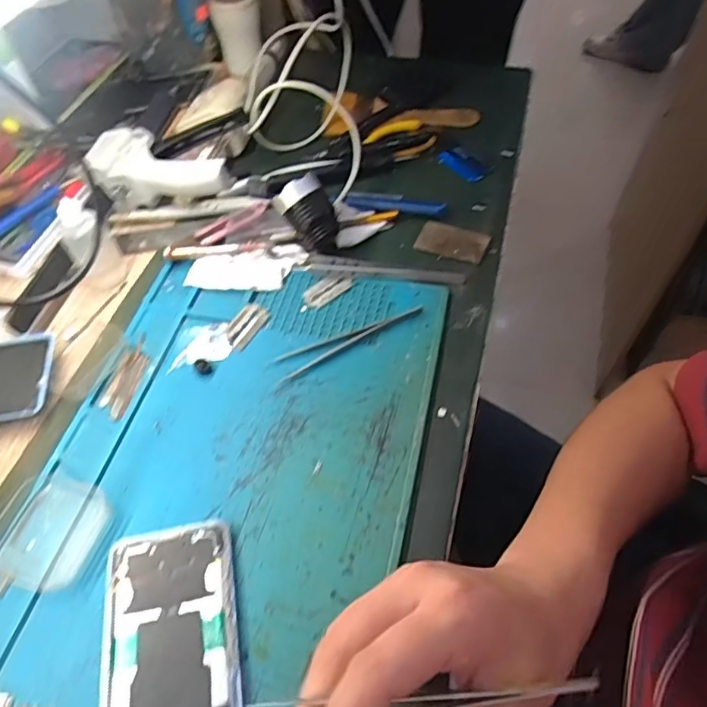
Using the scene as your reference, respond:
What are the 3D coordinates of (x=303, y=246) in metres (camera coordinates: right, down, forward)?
(-0.044, -0.093, 0.487)

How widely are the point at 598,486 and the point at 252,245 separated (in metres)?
0.330

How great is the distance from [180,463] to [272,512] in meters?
0.076

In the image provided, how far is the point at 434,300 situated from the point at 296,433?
0.156 m

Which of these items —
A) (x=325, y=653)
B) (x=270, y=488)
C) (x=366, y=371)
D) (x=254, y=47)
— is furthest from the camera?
(x=254, y=47)

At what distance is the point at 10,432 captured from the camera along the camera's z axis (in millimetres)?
409

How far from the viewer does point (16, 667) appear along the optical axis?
0.311 meters

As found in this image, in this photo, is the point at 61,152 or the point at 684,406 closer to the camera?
the point at 684,406

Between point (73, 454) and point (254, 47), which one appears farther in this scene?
point (254, 47)

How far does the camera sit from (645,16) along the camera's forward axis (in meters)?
1.704

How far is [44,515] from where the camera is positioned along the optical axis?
359mm

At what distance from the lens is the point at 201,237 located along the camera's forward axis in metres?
0.507

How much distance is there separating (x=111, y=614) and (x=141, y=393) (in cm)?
15.4

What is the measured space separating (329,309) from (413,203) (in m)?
0.134

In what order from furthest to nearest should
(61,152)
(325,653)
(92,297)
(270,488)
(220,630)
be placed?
(61,152) → (92,297) → (270,488) → (220,630) → (325,653)

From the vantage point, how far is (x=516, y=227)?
1.708 meters

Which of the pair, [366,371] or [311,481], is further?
[366,371]

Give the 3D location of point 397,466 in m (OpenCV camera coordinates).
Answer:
(0.030, 0.075, 0.372)

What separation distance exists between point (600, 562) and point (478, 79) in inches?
22.80

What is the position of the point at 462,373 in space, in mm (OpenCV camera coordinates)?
(82, 15, 417)

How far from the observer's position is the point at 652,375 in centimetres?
40.7

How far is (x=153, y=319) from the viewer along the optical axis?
1.489 feet

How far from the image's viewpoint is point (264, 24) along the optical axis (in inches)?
25.95
